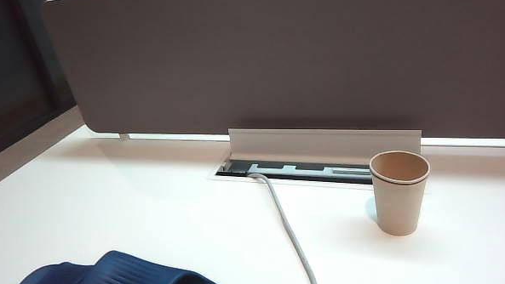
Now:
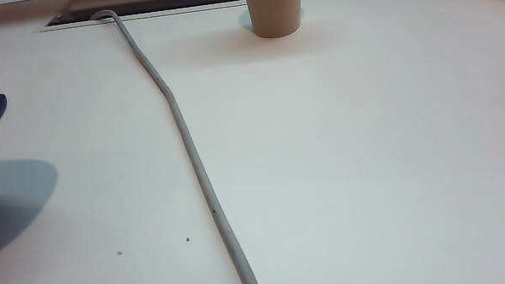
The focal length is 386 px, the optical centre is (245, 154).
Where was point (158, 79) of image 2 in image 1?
[303, 257]
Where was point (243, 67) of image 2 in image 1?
[369, 261]
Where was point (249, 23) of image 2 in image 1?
[374, 213]
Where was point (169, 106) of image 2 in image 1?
out of view
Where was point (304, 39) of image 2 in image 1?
[420, 243]
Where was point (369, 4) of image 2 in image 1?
[477, 217]
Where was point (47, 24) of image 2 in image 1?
[215, 172]
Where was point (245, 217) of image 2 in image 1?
out of view
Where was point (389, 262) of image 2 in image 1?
out of view
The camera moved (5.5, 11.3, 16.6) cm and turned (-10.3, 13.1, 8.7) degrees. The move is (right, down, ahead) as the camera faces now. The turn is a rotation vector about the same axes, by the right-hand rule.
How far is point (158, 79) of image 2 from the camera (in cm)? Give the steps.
Match in image 1: (303, 257)
Lens distortion: small
With the camera's turn undone = (303, 257) rotated by (10.3, -13.1, -8.7) degrees = (223, 182)
Parallax in y = 182 - 79 = 103 px
Pixels from centre = 182 - 154 = 28 px
Depth = (focal length · move down - pixels from centre · move ahead) / parallax = (386 · 11.3 - 28 · 16.6) / 103 = (4361.8 - 464.8) / 103 = 3897 / 103 = 37.8 cm
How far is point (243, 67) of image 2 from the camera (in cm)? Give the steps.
Match in image 1: (369, 261)
Lens distortion: small
With the camera's turn undone = (369, 261) rotated by (10.3, -13.1, -8.7) degrees = (283, 174)
Parallax in y = 174 - 67 = 107 px
Pixels from centre = 174 - 154 = 20 px
Depth = (focal length · move down - pixels from centre · move ahead) / parallax = (386 · 11.3 - 20 · 16.6) / 107 = (4361.8 - 332) / 107 = 4029.8 / 107 = 37.7 cm
